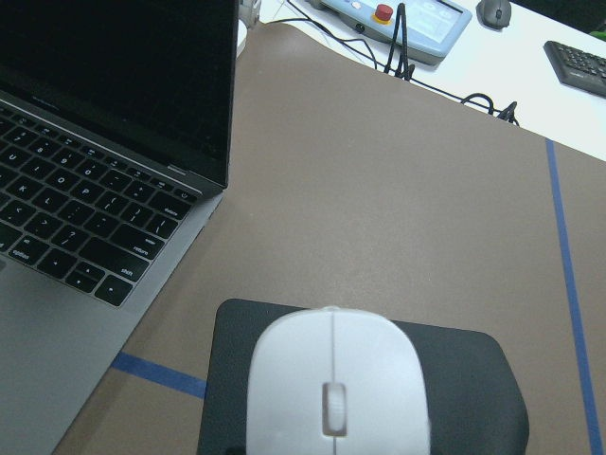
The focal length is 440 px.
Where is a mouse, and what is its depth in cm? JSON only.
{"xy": [337, 384], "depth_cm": 12.0}
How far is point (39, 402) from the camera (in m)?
0.226
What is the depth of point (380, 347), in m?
0.126
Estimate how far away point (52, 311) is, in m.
0.254
